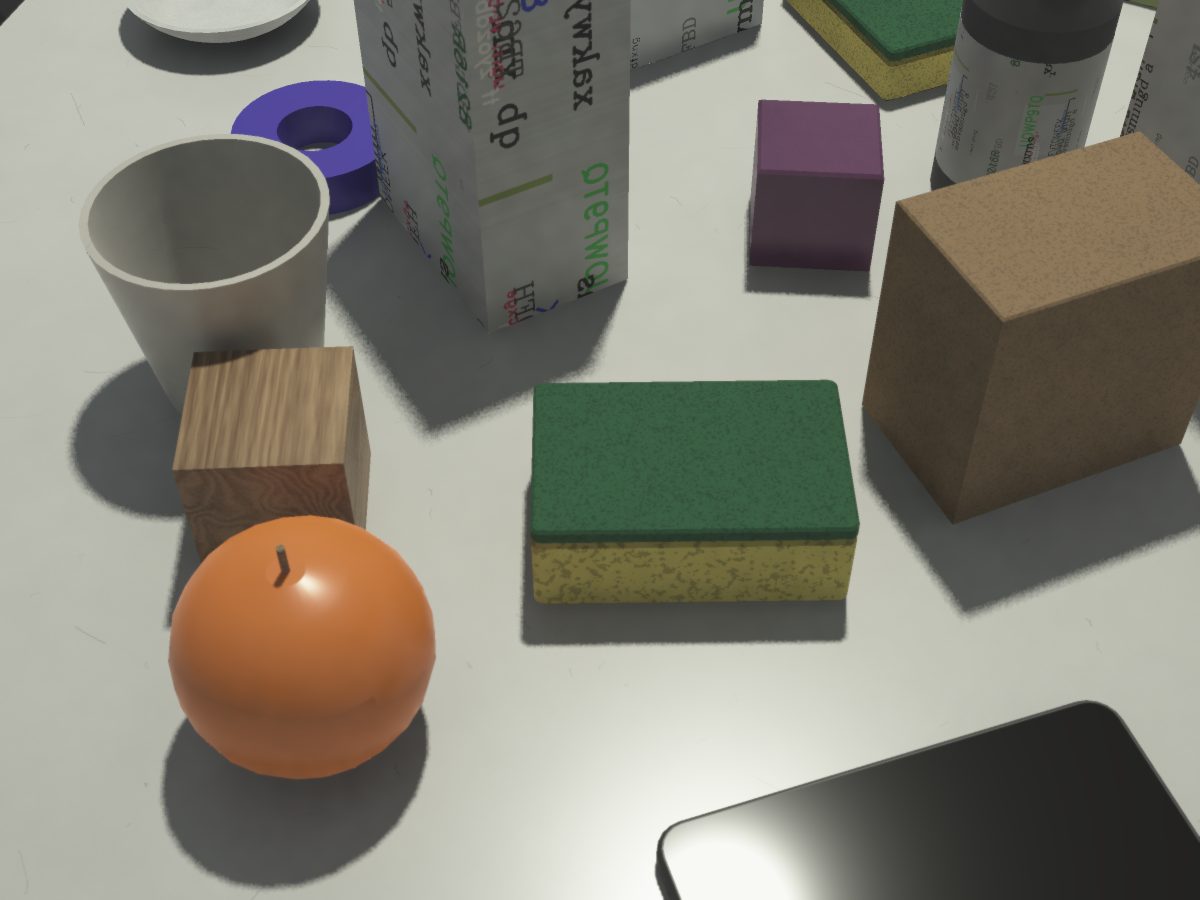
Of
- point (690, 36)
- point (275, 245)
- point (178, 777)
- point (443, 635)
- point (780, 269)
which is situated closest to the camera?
point (178, 777)

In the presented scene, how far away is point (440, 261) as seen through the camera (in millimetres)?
623

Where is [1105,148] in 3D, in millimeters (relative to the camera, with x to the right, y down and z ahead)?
(170, -101, 526)

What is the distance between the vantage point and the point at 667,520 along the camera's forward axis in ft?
1.61

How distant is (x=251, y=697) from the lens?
1.399ft

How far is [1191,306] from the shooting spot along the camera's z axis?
19.86 inches

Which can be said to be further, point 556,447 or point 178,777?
point 556,447

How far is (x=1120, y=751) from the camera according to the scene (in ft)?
1.54

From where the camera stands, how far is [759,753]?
479mm

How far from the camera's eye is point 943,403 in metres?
0.52

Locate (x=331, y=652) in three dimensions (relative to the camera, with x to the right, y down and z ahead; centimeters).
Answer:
(-7.3, 5.5, 42.8)

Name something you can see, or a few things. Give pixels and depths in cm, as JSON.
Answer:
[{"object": "sponge", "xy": [691, 492], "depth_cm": 49.9}, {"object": "cube", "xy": [816, 185], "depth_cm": 59.9}]

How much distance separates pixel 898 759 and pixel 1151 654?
98mm

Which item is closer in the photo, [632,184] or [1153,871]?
[1153,871]

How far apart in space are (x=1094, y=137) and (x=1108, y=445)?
0.20 metres

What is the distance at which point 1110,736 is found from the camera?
47.2 centimetres

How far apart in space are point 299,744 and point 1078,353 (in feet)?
0.88

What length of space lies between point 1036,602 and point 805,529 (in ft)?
0.29
